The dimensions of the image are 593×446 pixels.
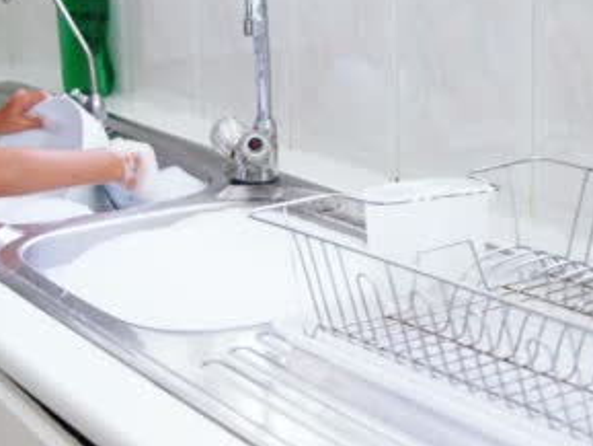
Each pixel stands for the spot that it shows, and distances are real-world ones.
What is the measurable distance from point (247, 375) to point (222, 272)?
410 millimetres

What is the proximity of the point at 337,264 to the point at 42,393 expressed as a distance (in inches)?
14.8

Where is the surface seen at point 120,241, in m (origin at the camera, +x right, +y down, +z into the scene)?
(-0.20, 0.02, 1.51)

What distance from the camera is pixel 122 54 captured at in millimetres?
2145

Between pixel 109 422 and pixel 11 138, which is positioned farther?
pixel 11 138

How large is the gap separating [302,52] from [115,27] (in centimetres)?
54

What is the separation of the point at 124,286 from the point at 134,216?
0.45 ft

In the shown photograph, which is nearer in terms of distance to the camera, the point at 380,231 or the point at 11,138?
the point at 380,231

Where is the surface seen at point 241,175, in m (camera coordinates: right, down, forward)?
(-0.07, -0.06, 1.63)

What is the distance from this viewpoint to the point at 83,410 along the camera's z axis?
0.99 metres

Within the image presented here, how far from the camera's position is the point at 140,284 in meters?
1.43

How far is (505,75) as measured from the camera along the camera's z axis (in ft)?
4.53

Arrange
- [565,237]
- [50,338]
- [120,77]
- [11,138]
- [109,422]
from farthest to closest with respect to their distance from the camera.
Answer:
[120,77] > [11,138] > [565,237] > [50,338] > [109,422]

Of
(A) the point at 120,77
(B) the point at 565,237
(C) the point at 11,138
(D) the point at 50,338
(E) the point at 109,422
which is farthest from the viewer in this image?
(A) the point at 120,77

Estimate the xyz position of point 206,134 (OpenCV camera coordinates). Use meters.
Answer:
(-0.13, -0.12, 1.88)

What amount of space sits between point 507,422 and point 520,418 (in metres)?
0.01

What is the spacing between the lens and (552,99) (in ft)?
4.36

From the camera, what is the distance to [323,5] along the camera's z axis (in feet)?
5.40

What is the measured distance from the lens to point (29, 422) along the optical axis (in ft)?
3.61

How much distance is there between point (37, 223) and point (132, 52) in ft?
2.05

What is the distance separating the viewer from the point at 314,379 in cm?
103

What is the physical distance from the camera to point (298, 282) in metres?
1.33

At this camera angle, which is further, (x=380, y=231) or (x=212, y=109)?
(x=212, y=109)
